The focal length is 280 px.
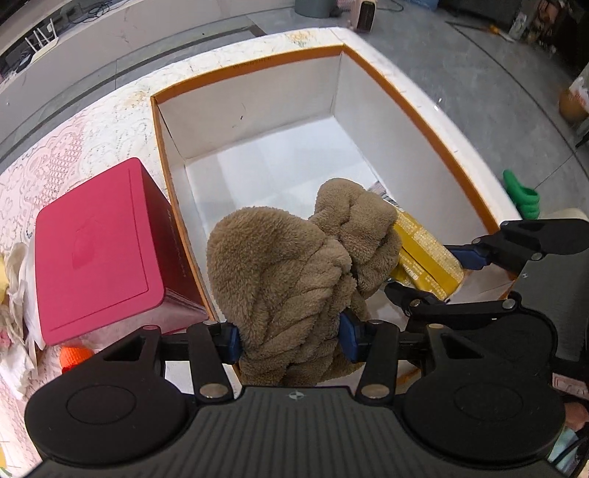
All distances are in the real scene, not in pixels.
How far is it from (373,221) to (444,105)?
45.48 inches

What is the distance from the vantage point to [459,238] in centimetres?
21.4

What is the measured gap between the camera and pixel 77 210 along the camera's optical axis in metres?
0.154

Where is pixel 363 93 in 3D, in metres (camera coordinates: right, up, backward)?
(0.070, 0.159, -0.245)

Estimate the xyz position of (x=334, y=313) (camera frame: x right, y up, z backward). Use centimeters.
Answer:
(1.7, -2.9, -12.1)

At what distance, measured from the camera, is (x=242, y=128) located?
292 mm

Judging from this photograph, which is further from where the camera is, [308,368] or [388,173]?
[388,173]

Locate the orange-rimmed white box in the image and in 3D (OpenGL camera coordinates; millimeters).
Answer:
(257, 109), at (-42, 153, -274)

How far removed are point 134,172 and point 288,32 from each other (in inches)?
17.67

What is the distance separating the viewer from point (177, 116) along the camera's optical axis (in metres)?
0.232

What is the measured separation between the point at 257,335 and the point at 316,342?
29 mm

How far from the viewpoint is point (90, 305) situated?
13.4cm

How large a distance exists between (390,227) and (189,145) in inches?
9.59

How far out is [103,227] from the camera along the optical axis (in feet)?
0.492

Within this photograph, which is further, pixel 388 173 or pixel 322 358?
pixel 388 173

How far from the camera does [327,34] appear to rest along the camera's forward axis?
419mm

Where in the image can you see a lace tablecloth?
(74, 154)

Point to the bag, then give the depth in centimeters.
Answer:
(422,253), 18.2 centimeters

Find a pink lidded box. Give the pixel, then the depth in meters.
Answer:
(99,253), 0.144 meters

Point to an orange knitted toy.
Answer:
(74, 357)

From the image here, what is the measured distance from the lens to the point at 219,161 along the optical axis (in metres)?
0.299

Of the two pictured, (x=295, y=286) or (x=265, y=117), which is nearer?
(x=295, y=286)
